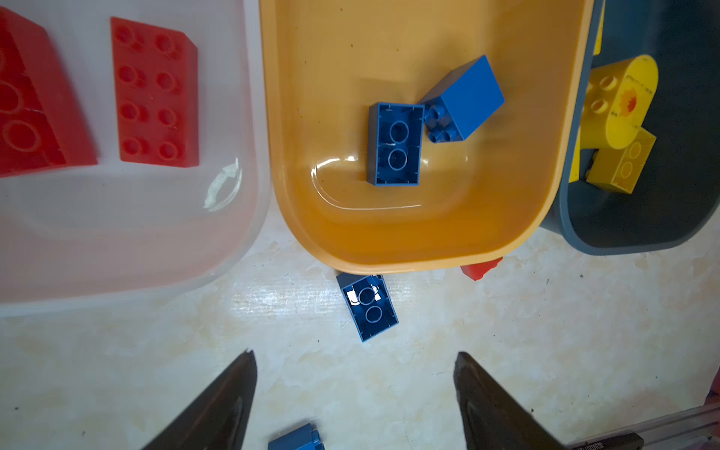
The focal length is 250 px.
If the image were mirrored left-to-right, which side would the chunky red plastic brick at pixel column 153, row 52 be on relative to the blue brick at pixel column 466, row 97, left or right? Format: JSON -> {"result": "right"}
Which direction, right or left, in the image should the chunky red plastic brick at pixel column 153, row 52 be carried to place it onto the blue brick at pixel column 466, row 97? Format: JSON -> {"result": "right"}
